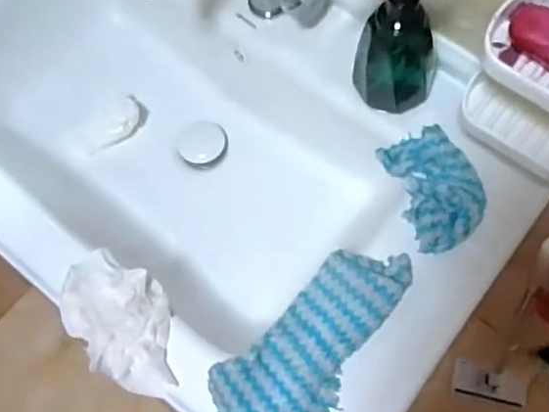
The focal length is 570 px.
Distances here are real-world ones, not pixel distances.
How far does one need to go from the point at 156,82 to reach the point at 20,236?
29.0cm

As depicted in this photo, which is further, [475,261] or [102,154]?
[102,154]

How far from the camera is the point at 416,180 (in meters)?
0.577

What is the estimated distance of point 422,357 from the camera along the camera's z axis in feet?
1.776

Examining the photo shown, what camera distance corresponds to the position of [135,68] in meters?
0.788

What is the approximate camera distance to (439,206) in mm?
555

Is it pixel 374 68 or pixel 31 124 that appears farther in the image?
pixel 31 124

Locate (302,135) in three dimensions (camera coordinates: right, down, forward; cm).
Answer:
(3.8, -9.1, 73.5)

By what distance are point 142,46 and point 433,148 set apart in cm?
42.1

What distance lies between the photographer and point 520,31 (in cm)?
42.6

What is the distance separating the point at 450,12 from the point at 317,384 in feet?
1.297

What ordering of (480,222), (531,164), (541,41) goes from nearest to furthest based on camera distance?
(541,41)
(531,164)
(480,222)

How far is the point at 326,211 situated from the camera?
73.5cm

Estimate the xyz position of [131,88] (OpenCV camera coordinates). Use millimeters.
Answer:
(-191, -159, 787)

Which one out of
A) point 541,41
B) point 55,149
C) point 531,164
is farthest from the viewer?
point 55,149

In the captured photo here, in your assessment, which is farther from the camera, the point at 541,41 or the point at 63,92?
the point at 63,92

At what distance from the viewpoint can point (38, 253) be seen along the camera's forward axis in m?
0.583

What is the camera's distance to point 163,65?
2.561 ft

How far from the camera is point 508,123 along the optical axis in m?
0.522

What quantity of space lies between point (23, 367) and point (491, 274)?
107.5 centimetres

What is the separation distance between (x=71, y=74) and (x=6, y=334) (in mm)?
757

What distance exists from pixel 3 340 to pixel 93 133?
740mm

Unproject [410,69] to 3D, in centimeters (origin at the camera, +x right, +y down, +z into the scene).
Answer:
(13.6, -13.6, 56.2)
